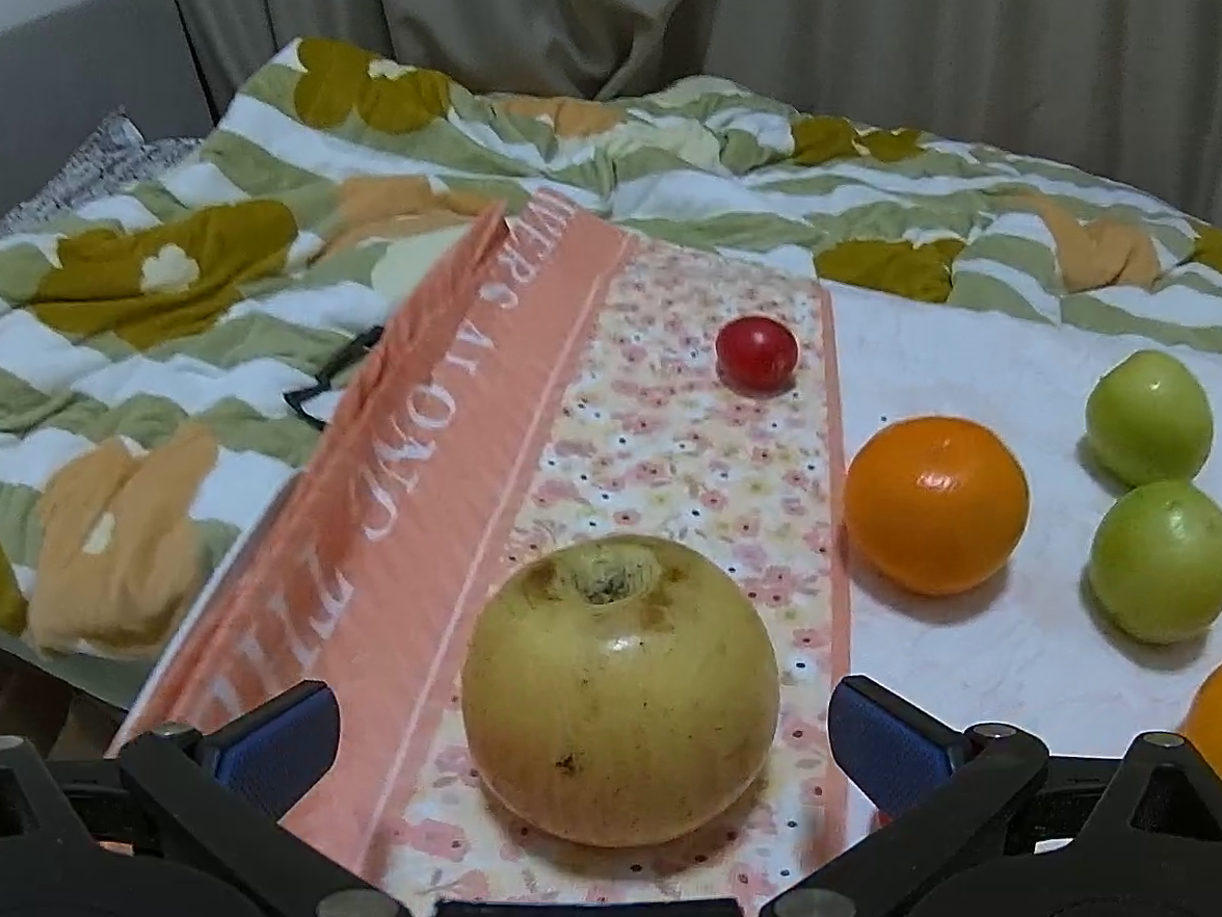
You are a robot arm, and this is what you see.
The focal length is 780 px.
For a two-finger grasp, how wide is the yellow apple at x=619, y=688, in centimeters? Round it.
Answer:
It measures about 7 cm.
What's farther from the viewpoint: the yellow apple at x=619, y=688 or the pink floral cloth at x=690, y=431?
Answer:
Looks like the pink floral cloth.
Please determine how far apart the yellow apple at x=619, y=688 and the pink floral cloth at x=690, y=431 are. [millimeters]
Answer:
It's about 161 mm.
